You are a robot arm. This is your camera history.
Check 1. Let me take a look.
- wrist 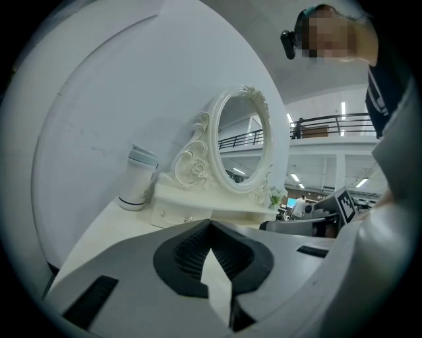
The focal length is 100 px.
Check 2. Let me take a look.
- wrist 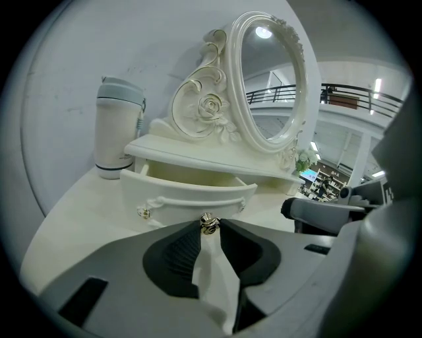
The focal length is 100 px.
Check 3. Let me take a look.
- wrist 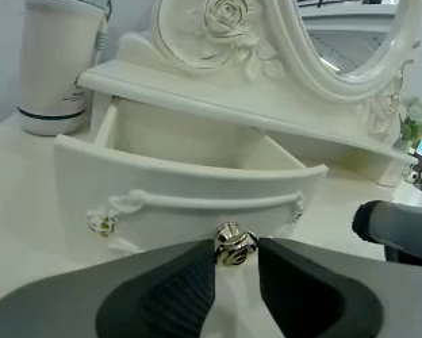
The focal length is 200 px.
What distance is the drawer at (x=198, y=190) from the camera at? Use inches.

4.1 inches

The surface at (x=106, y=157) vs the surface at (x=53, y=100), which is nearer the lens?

the surface at (x=106, y=157)

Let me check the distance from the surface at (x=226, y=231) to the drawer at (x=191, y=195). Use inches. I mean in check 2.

2.0 inches

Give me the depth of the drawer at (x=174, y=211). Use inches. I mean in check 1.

9.0 inches

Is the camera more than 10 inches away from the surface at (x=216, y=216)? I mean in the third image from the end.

yep

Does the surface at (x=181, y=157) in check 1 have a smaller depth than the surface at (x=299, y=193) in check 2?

yep

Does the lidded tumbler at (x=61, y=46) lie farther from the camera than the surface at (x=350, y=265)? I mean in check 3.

yep

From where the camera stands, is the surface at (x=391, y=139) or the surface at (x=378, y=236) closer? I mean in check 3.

the surface at (x=378, y=236)

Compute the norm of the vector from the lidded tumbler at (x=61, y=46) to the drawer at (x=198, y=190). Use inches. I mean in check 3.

7.9 inches

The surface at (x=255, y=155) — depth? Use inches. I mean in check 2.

14.2 inches

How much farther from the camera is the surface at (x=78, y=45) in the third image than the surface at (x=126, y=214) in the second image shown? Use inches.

3.0 inches

